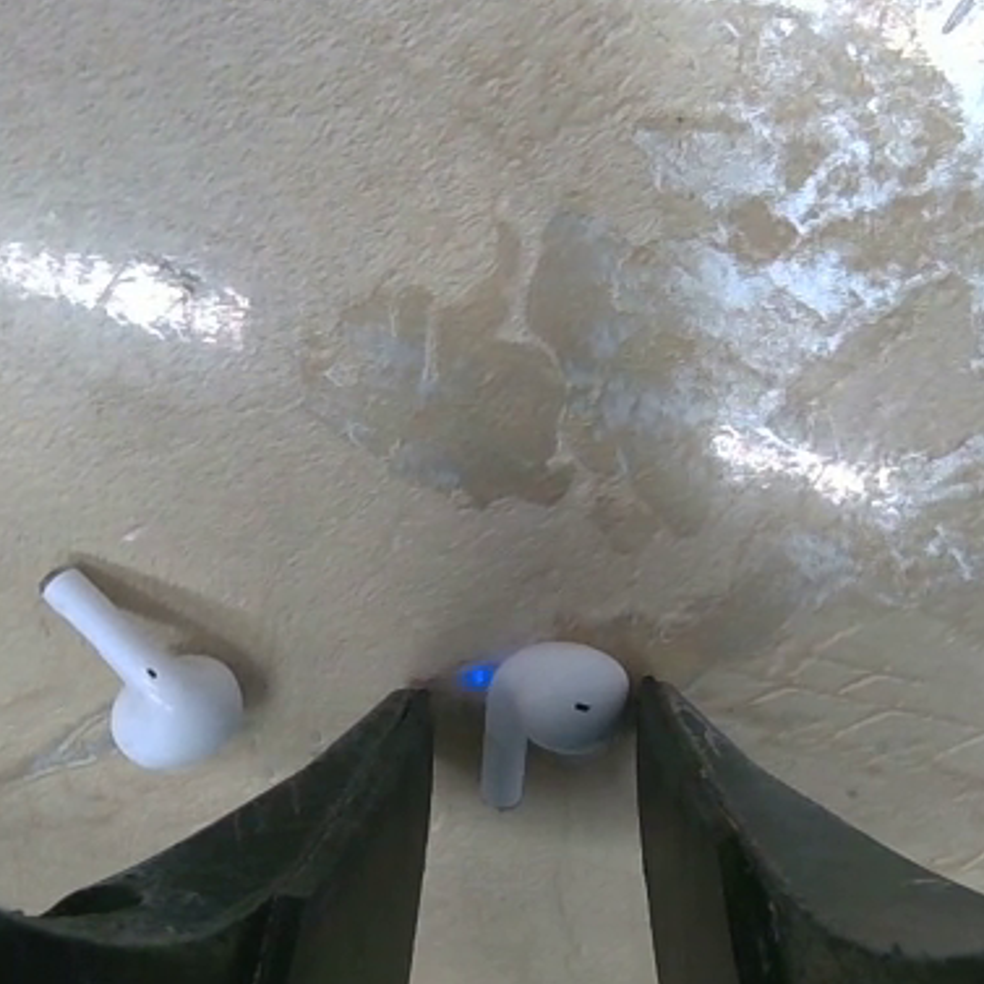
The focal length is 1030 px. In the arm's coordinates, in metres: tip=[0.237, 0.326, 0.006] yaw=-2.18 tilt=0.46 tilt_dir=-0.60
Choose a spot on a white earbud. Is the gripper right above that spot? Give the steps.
White earbud: pixel (557, 695)
Spot straight below the gripper: (525, 705)
Offset right in the image ~ 0.004 m
Offset up in the image ~ 0.003 m
Image right, in the arm's axes = (cos(yaw), sin(yaw)) = (cos(-2.18), sin(-2.18)) = (-0.572, -0.820)
Image up, in the arm's axes = (-sin(yaw), cos(yaw)) = (0.820, -0.572)
Move = offset right * image right + offset up * image up = 0.004 * (-0.572, -0.820) + 0.003 * (0.820, -0.572) = (0.000, -0.005) m
Goal = tip + move = (0.237, 0.326) + (0.000, -0.005) = (0.237, 0.321) m
Distance to move = sqrt(0.000**2 + (-0.005)**2) = 0.005 m
Lined up (within 0.02 m)? 0.005 < 0.02, so yes
